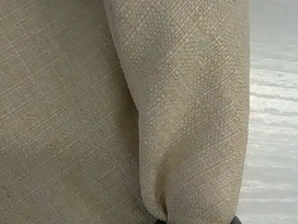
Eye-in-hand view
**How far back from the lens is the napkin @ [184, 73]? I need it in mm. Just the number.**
134

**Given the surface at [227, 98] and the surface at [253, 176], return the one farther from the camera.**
surface at [253, 176]

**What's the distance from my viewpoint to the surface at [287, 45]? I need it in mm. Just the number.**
161

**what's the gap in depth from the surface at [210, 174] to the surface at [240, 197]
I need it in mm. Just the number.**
24

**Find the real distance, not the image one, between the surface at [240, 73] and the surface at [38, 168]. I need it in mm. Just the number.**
74

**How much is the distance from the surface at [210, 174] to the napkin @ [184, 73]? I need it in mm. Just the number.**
32

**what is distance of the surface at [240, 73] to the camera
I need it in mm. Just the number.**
139

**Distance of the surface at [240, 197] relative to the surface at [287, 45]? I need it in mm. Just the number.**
60

